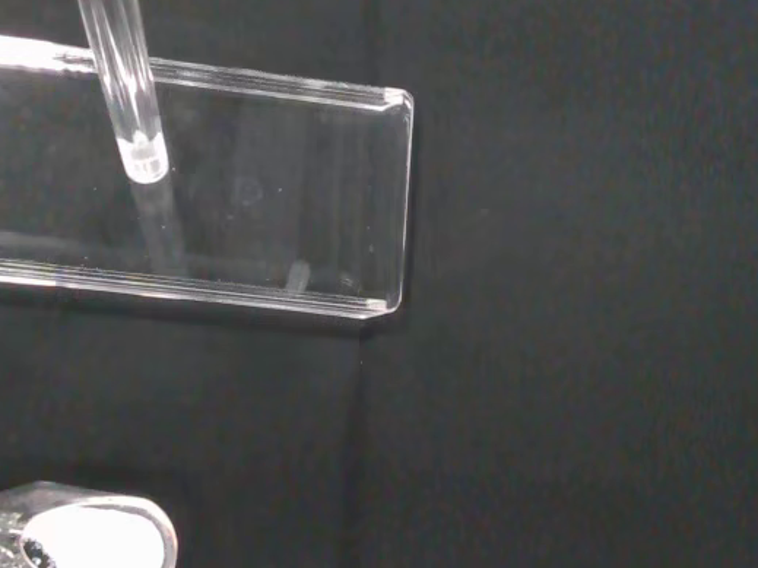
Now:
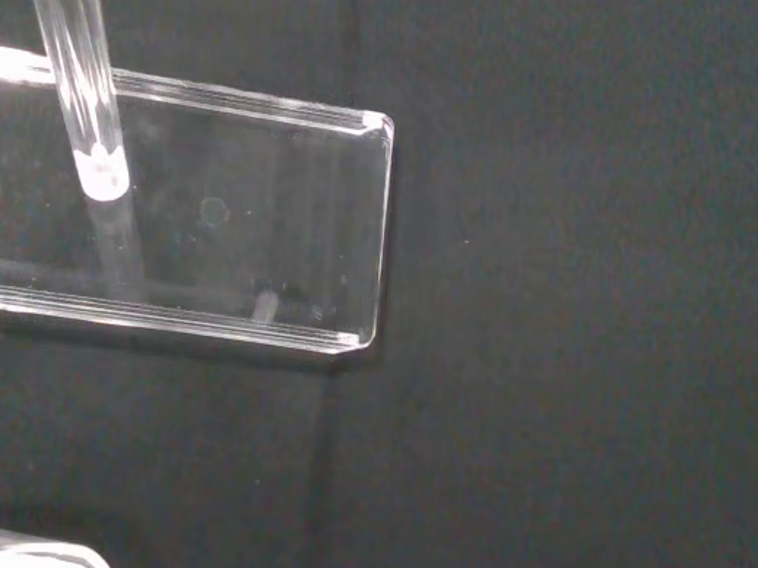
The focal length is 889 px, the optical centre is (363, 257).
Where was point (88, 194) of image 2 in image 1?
[131, 178]
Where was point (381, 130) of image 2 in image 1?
[402, 106]
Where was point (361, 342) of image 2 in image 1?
[388, 307]
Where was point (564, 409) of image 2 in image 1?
[581, 364]
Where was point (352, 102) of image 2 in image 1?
[374, 81]
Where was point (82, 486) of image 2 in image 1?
[139, 446]
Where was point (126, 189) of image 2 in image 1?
[166, 171]
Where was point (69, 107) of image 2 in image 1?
[111, 96]
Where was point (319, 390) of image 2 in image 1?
[351, 353]
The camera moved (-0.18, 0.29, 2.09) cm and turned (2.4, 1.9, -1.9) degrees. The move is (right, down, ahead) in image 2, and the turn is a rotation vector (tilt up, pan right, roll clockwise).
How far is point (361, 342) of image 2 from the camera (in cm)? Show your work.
In image 1: (388, 307)
Lens distortion: small
Without the rotation = (388, 307) rotated by (-2.4, -1.9, 1.9) degrees = (356, 345)
Disparity in x = 356 - 361 = -5 px, too small to triangulate
Estimated depth ≈ 30.9 cm
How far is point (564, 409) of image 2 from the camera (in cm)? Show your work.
In image 1: (581, 364)
Lens distortion: small
Without the rotation = (581, 364) rotated by (-2.4, -1.9, 1.9) degrees = (547, 408)
Disparity in x = 547 - 564 = -17 px
Pixels from centre = 547 - 363 = 184 px
Depth = (focal length * move right - pixels from centre * move ahead) / disparity = (889 * (-0.18) - 184 * 2.09) / (-17) = (-160.02 - 384.56) / (-17) = -544.58 / (-17) = 32.0 cm
